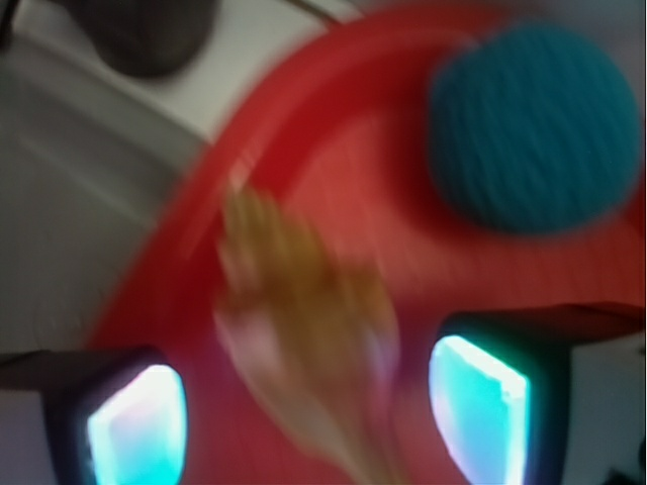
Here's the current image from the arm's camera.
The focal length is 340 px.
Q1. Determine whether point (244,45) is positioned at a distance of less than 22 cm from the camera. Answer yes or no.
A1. Yes

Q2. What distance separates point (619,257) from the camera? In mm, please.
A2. 88 mm

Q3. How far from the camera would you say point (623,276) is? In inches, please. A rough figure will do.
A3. 3 in

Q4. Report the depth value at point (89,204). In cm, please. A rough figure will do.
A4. 8 cm

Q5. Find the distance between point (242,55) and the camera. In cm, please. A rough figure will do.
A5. 9 cm

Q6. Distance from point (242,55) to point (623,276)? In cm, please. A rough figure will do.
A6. 12 cm

